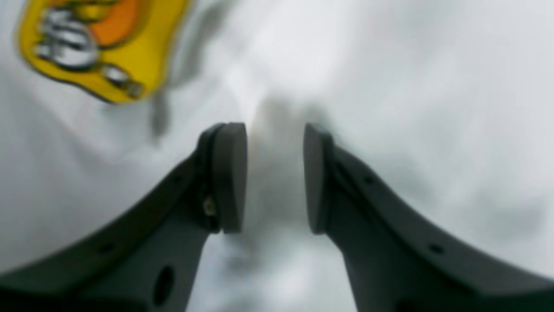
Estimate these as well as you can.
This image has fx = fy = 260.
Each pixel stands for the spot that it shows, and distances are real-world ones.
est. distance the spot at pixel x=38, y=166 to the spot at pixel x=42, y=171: 0.005 m.
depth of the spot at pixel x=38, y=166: 0.185 m.
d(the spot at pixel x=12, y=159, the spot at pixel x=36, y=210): 0.042 m.
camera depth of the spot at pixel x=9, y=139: 0.186 m.
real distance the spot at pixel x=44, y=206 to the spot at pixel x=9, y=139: 0.056 m.
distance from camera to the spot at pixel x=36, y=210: 0.184 m.
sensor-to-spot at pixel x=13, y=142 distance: 0.185 m.
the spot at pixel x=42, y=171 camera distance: 0.185 m.
